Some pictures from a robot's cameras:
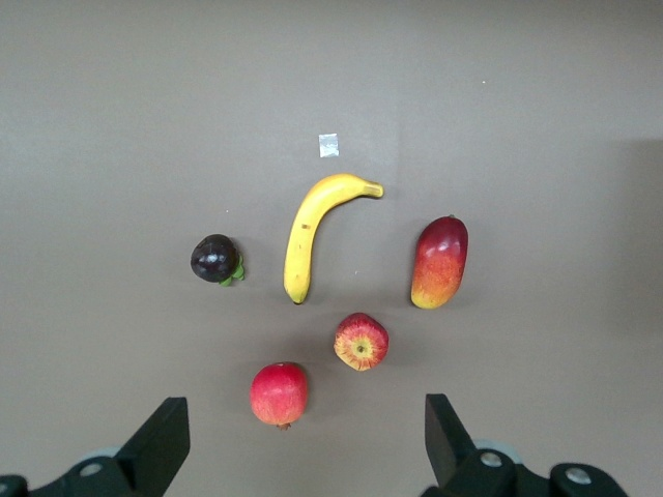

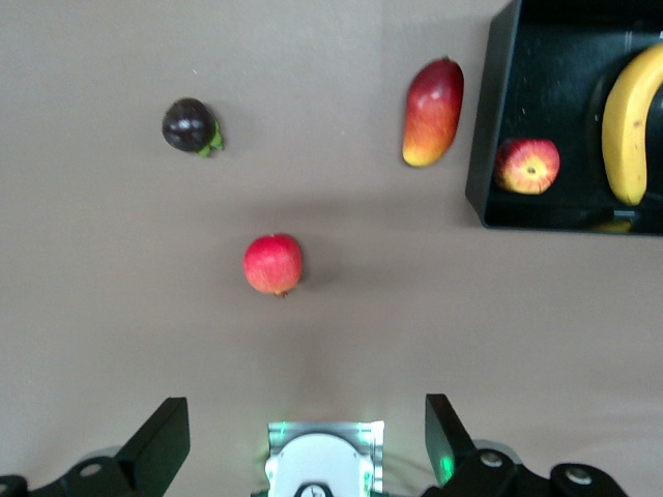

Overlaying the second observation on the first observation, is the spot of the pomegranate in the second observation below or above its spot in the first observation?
above
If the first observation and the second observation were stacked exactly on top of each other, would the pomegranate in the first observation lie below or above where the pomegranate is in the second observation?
below
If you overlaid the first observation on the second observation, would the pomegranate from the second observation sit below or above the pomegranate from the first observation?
above
